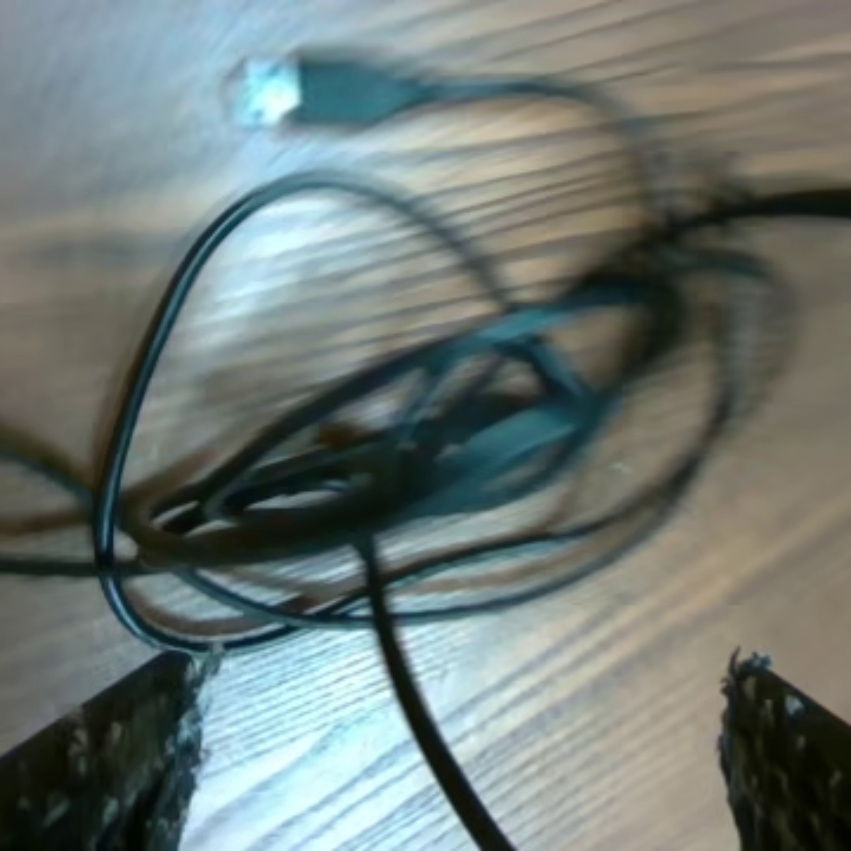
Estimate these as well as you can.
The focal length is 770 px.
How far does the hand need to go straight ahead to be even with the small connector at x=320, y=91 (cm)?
14 cm
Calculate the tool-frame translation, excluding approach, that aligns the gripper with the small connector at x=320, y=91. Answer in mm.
38 mm left and 63 mm up
